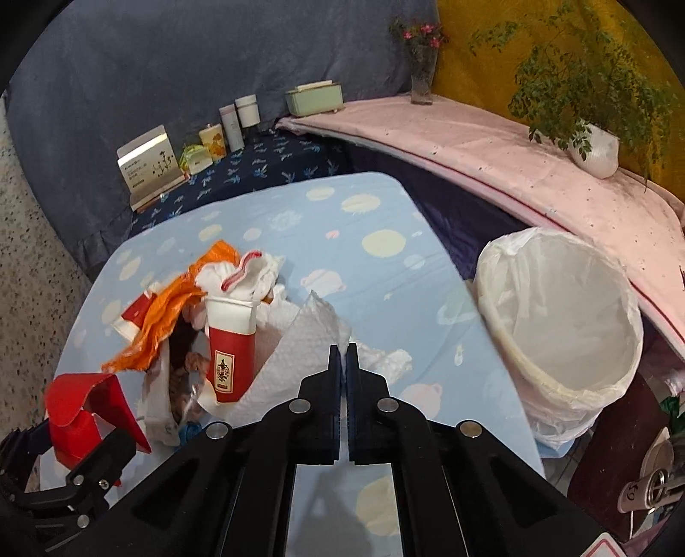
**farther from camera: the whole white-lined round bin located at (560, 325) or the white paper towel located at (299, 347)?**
whole white-lined round bin

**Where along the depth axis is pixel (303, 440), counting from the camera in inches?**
2.6

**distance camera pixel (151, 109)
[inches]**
23.3

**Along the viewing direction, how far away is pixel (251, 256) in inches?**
10.0

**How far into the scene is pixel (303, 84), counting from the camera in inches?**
32.9

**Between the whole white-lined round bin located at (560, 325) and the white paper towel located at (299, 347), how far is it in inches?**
17.2

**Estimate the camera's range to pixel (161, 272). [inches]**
13.9

